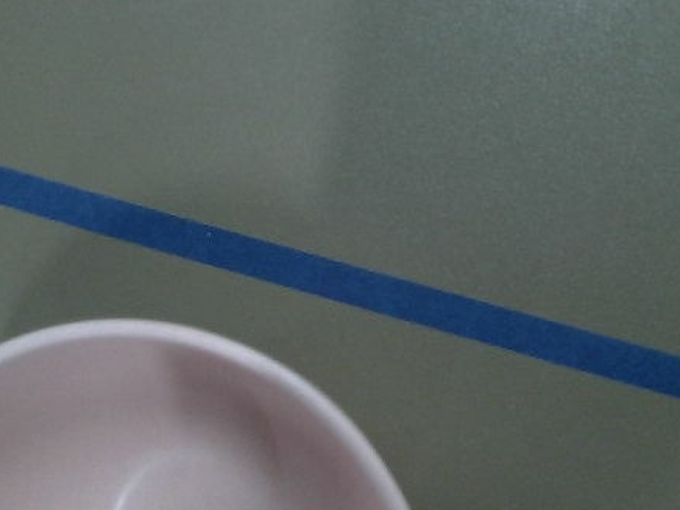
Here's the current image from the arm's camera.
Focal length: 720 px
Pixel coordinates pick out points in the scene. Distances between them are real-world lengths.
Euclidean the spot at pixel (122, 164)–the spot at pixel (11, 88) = 38 millimeters
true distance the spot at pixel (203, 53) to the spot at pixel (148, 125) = 24 millimeters
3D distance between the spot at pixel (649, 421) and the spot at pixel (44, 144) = 175 millimeters
